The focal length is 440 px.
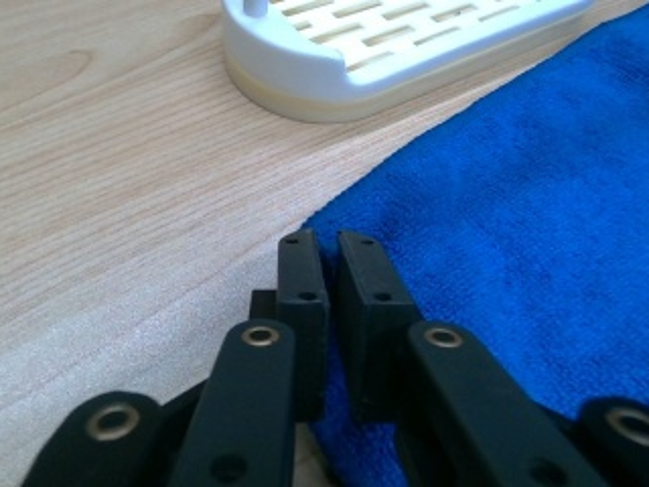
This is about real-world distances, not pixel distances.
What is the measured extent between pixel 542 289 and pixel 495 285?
11mm

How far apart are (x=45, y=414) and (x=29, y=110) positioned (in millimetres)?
96

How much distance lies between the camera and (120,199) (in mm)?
119

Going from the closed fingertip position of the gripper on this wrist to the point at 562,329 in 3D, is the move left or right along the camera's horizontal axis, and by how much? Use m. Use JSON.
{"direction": "right", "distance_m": 0.052}

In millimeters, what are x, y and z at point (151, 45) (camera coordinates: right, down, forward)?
(-63, -72, 154)

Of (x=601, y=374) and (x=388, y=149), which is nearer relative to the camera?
(x=601, y=374)

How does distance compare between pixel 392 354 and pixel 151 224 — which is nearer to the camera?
pixel 392 354

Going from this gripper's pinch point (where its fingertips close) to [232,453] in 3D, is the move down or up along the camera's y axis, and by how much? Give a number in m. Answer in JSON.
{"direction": "down", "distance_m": 0.017}

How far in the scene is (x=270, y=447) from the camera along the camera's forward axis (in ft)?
0.169

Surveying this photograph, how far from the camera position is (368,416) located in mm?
80

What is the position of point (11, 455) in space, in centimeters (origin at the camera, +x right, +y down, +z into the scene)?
(-6.5, 4.4, 8.4)

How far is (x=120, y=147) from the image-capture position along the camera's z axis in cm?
12.9

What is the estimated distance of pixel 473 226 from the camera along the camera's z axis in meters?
0.111

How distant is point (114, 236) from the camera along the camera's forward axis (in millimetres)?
113

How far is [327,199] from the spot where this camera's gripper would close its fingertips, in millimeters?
26

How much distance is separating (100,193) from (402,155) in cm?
9.1

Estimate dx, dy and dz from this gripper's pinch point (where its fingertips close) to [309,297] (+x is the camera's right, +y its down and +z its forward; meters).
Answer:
(-0.001, 0.002, -0.036)

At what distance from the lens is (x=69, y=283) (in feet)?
0.344

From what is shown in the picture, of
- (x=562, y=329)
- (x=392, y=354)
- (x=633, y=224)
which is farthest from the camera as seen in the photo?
(x=633, y=224)

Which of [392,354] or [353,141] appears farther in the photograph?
[353,141]

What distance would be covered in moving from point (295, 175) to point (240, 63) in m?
0.041

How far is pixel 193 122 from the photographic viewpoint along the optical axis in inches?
5.44

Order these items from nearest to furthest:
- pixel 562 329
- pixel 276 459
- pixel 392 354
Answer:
pixel 276 459 → pixel 392 354 → pixel 562 329

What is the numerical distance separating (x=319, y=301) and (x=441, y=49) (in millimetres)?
110

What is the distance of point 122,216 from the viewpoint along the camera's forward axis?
0.117 meters

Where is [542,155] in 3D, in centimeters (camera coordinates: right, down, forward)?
(7.0, -2.9, 15.0)
